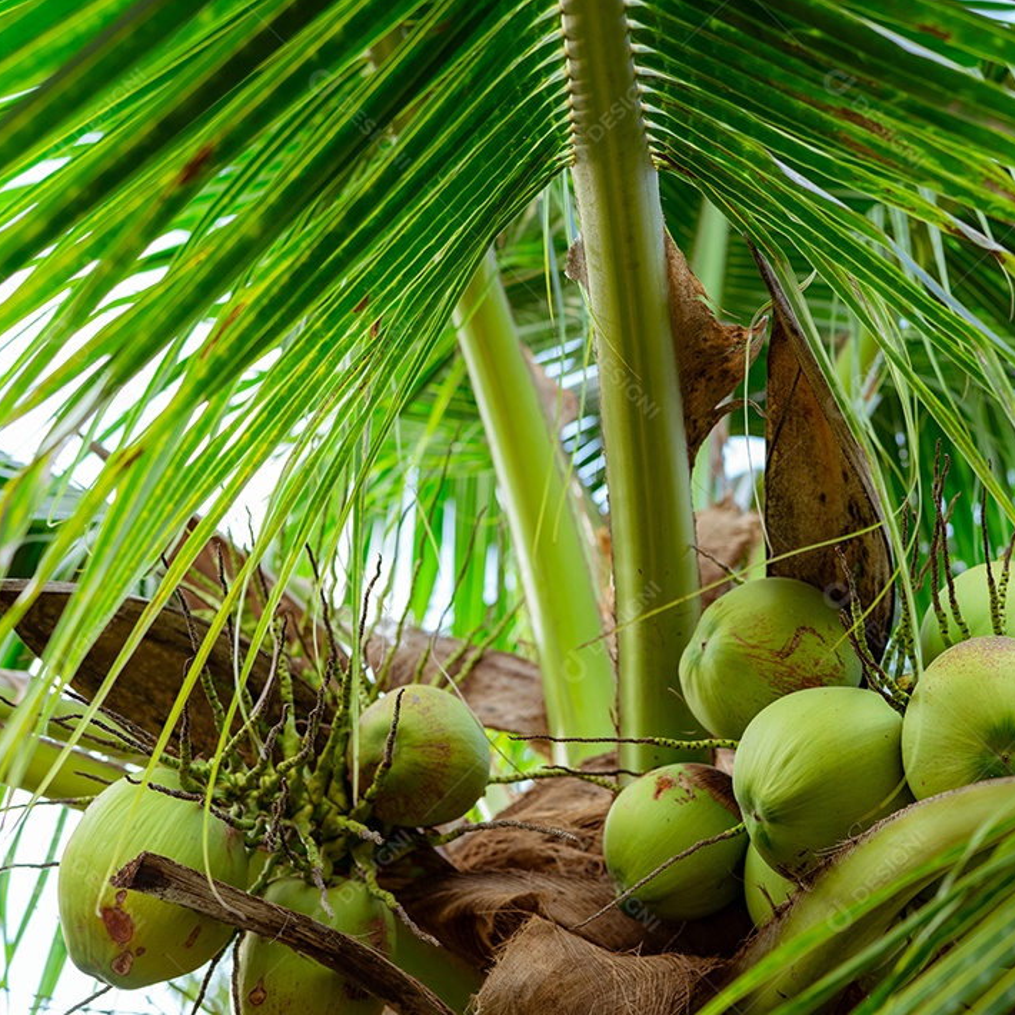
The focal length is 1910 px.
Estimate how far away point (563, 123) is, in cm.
179.5
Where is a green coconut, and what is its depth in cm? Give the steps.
Pixel: (132, 915)
Edges: (117, 987), (170, 774)
Span in the image = sqrt((170 - 117)**2 + (987 - 774)**2) = 219 px
True span ~ 20.9 cm
Depth = focal length * true span / span in the image = 1910 * 20.9 / 219 = 182.3 cm
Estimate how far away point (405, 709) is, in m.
1.98
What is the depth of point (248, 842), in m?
1.88
